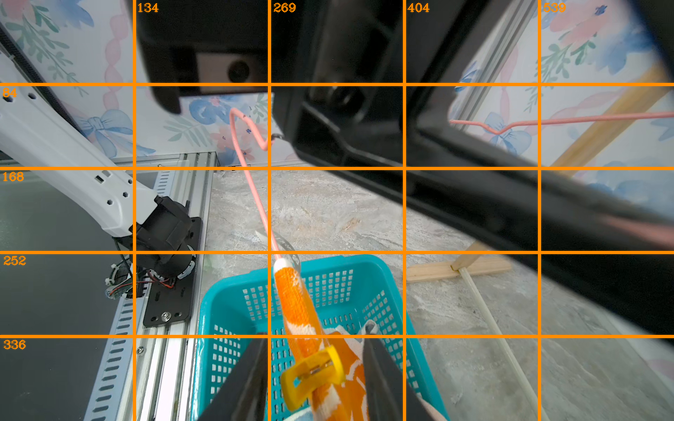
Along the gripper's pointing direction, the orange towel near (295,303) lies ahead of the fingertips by 3.4 centimeters.
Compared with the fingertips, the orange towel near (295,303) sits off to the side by 1.6 centimeters left.
